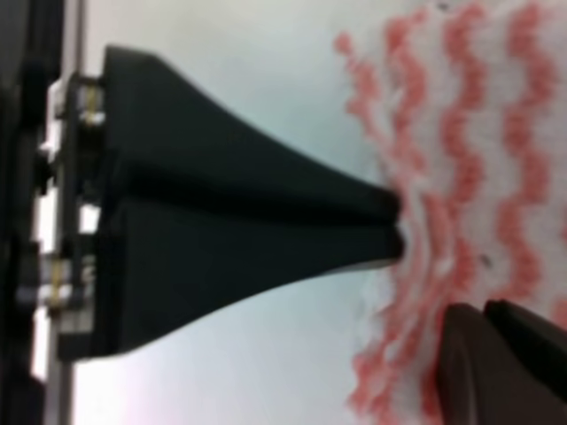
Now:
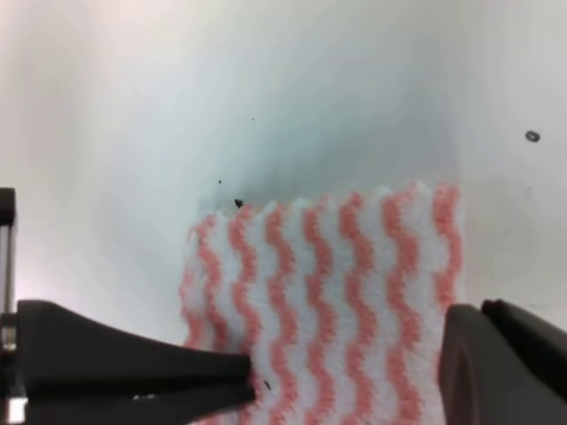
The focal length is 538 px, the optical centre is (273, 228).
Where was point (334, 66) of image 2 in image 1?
out of view
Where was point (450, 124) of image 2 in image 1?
out of view
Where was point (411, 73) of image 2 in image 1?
out of view
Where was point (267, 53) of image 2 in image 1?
out of view
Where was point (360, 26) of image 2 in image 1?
out of view
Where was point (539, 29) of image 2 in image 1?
out of view
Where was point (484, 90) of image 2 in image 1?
out of view
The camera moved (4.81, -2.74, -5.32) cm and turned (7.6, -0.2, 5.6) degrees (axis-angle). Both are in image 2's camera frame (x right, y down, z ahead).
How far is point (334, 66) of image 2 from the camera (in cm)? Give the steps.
Match in image 1: out of view, so can't triangulate
Depth ≈ 16.9 cm
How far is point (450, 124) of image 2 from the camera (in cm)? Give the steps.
Match in image 1: out of view, so can't triangulate
Depth ≈ 15.2 cm
